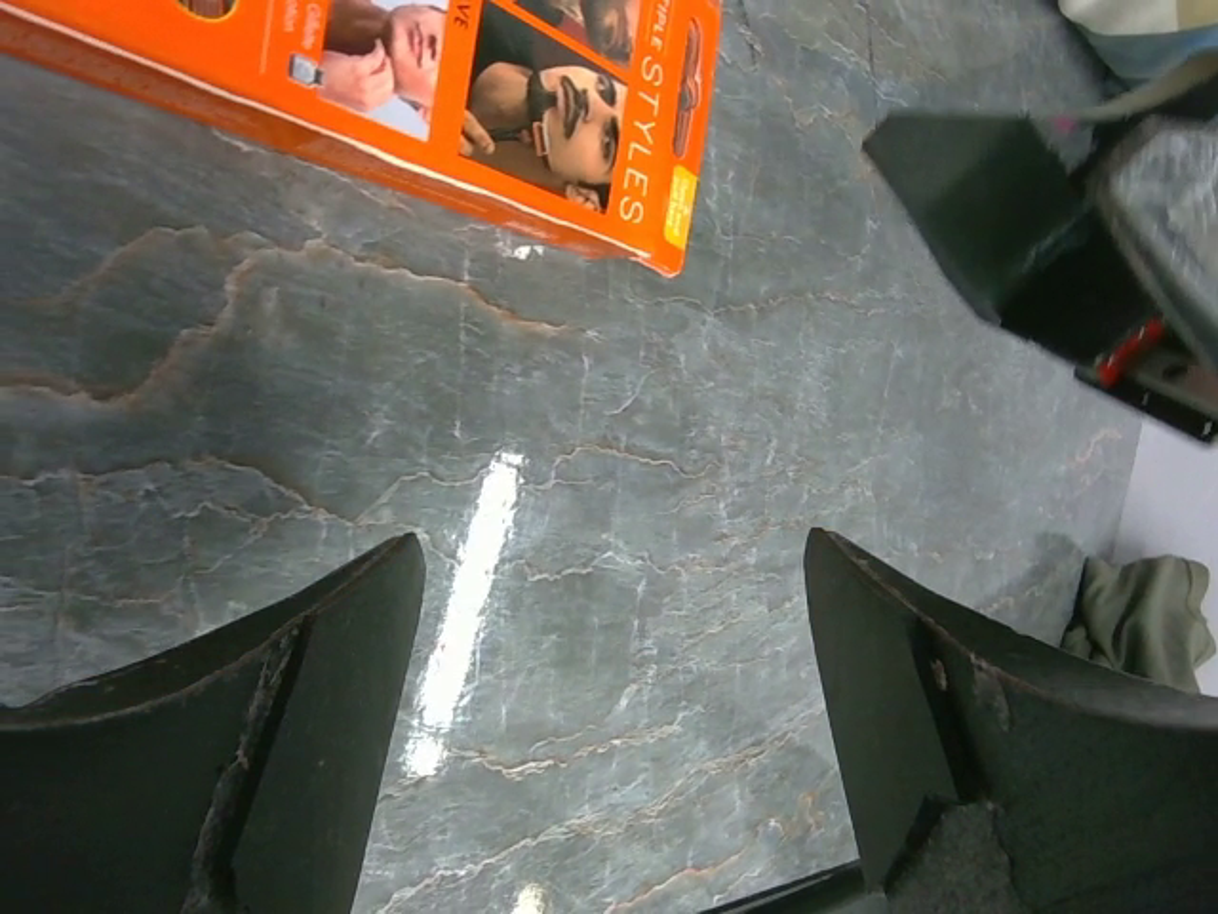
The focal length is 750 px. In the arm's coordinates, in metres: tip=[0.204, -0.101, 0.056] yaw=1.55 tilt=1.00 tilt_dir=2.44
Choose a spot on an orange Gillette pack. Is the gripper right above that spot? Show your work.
Orange Gillette pack: at (547, 119)
Where the gripper would land: (468, 510)
Offset right in the picture ≈ 0.004 m
Offset up in the picture ≈ 0.088 m
Picture right, in the arm's axes = (cos(yaw), sin(yaw)) = (cos(1.55), sin(1.55)) = (0.021, 1.000)
Picture up, in the arm's axes = (-sin(yaw), cos(yaw)) = (-1.000, 0.021)
Move = offset right * picture right + offset up * picture up = 0.004 * (0.021, 1.000) + 0.088 * (-1.000, 0.021) = (-0.088, 0.006) m
Target = tip + move = (0.204, -0.101) + (-0.088, 0.006) = (0.116, -0.095) m
Distance to move = sqrt((-0.088)^2 + 0.006^2) = 0.088 m
Lined up (within 0.02 m)? 0.088 >= 0.02, so no
